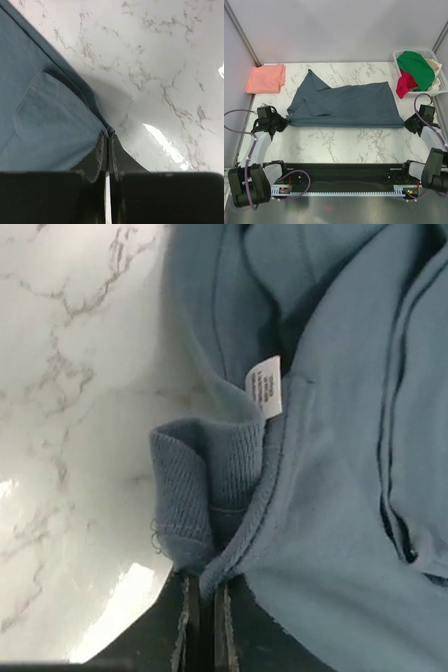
1. How far is the bunched hem near <206, 561> from where the picture was taken (inches)? Tell me briefly.
It's about 5.4 inches away.
